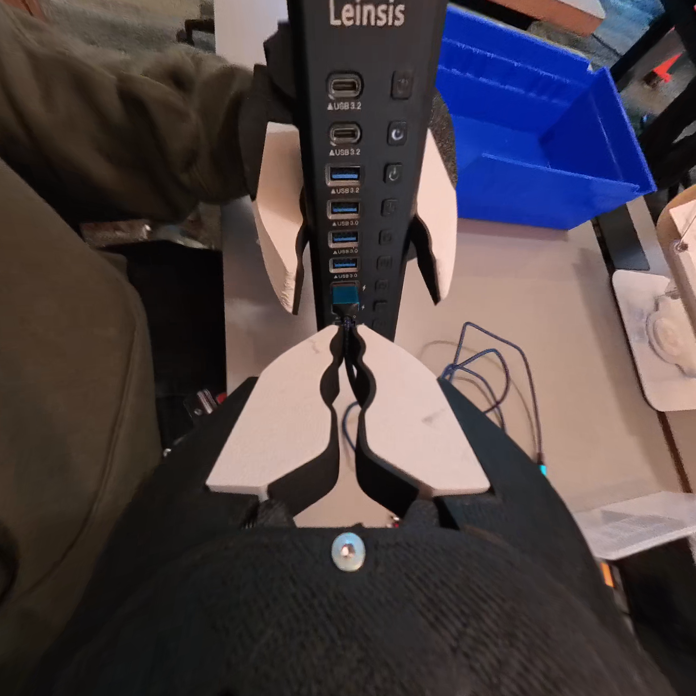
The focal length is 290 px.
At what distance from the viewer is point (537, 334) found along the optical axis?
395 millimetres

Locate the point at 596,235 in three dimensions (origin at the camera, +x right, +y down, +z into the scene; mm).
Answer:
(423, -192, 496)

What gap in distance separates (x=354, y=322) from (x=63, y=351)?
18.2cm

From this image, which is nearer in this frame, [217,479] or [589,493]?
[217,479]

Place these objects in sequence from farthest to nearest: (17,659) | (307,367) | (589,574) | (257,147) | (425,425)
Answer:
1. (17,659)
2. (257,147)
3. (307,367)
4. (425,425)
5. (589,574)

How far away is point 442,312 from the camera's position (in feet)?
1.168

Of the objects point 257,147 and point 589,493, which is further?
point 589,493

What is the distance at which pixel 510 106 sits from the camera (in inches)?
17.83

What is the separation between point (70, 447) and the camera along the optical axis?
180mm

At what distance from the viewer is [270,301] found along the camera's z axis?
29.5cm

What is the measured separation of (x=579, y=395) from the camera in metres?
0.390

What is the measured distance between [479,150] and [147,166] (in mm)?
454

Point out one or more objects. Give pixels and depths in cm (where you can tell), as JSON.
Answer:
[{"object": "braided cable", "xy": [501, 361]}, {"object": "hub", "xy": [361, 211], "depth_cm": 12.8}]

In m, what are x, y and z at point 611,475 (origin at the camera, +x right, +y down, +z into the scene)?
(0.336, 0.162, 0.372)

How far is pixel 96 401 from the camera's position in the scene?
0.631 feet

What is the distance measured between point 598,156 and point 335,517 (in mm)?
601

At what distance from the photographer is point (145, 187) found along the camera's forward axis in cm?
23.8

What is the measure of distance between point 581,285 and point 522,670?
54.5cm
